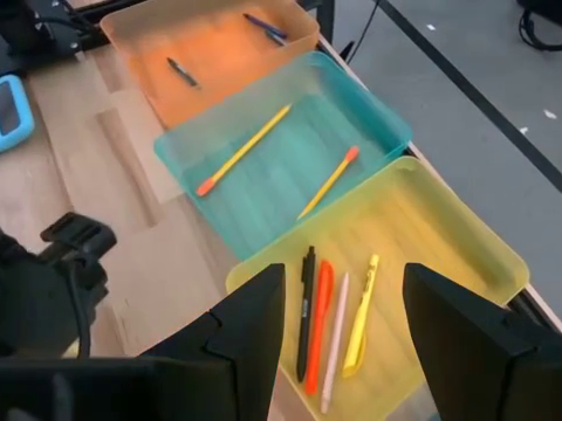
1. Left or right: which lateral move takes the gripper away from the yellow pencil at (208, 183)?
Right
2. Is it true that advancing the gripper 30 inches would make its fingertips undershoot the yellow bin at (402, 218)?
No
3. Straight-line from the fingertips, is the white pencil at (344, 284) further than 20 inches away?
No
